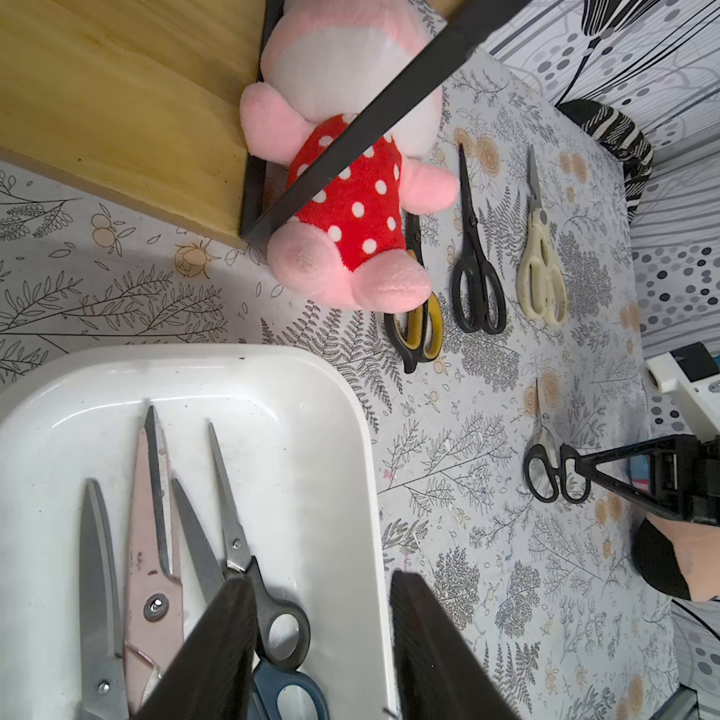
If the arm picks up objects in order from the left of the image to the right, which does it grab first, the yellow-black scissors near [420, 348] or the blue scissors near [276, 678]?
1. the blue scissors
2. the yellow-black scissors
1.

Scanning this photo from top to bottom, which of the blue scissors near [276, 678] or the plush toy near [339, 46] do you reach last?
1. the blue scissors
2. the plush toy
1.

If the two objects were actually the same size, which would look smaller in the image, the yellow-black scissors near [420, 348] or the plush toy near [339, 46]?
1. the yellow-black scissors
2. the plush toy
1.

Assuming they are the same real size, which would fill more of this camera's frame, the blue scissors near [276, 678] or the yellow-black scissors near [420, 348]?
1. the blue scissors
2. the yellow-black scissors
1.

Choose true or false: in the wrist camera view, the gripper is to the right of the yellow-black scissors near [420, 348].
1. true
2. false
2.

